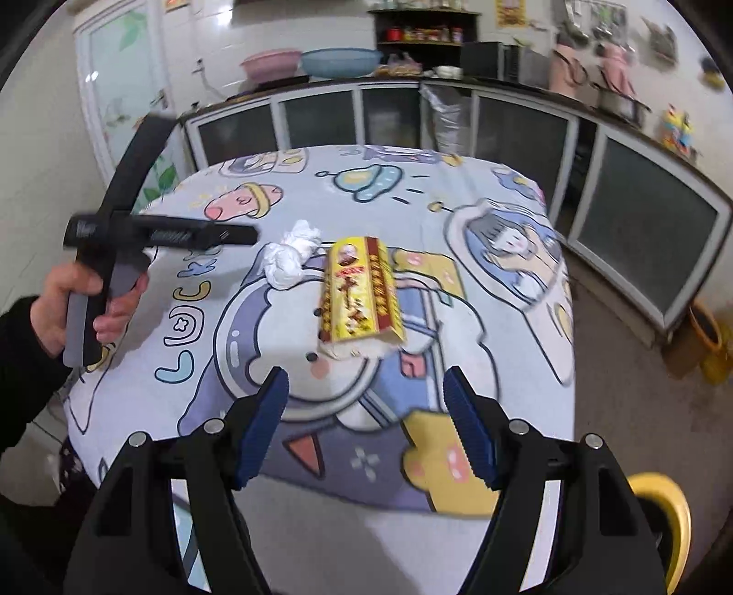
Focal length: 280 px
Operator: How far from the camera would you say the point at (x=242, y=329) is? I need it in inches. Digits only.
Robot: 9.7
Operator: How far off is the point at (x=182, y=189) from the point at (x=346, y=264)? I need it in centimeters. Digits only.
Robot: 58.2
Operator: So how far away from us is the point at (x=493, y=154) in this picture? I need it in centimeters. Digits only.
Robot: 123.1
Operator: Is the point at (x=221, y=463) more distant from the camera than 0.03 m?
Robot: Yes.
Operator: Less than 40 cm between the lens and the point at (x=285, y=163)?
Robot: No.
